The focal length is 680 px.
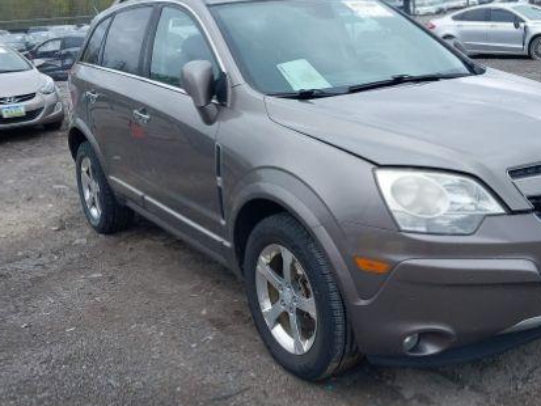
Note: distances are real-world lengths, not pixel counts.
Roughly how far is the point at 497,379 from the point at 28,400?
7.31ft

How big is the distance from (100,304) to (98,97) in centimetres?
153

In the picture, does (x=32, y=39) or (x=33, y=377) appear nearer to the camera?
(x=33, y=377)

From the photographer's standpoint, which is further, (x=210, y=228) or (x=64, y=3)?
(x=64, y=3)

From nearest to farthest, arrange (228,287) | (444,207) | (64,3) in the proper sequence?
(444,207), (228,287), (64,3)

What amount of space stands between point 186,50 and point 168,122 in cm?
44

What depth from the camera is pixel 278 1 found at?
409 centimetres

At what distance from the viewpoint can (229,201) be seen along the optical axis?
3.42 m

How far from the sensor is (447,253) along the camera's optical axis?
8.30 ft

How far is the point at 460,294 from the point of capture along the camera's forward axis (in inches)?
100

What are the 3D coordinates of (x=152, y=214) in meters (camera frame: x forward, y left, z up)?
(4.47, 0.77, -0.07)

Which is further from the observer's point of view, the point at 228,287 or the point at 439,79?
the point at 228,287

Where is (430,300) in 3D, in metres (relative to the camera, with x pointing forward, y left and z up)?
(2.58, -0.61, -0.37)

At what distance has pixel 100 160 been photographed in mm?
5148

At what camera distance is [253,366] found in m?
3.45

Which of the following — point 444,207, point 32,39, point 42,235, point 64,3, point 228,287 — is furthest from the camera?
point 64,3

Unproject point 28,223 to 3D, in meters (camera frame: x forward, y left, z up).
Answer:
(6.17, 2.16, -0.18)

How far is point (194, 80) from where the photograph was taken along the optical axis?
3.41 meters

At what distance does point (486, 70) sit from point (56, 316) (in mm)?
3026

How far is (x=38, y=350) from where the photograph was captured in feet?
12.5

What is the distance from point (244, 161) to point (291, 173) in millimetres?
395

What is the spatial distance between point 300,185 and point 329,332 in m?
0.63

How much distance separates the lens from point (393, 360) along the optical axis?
2755mm
